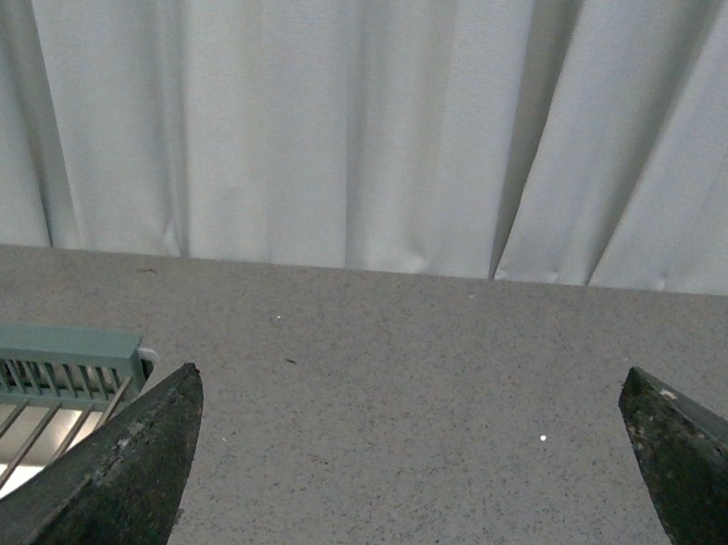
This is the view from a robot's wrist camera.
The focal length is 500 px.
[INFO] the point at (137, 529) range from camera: 8cm
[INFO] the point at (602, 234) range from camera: 62cm
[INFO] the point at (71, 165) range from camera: 58cm
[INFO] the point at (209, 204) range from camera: 61cm
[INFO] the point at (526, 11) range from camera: 48cm
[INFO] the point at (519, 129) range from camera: 56cm
